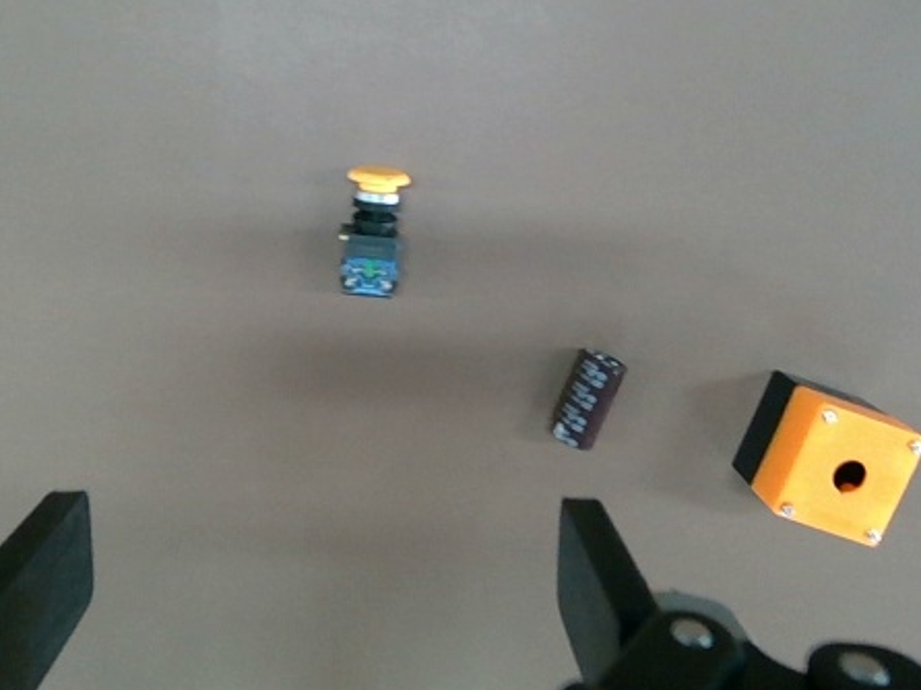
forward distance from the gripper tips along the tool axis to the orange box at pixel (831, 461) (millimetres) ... 310
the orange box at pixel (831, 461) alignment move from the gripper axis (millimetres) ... right 289; down 122
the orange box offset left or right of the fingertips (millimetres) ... right 289
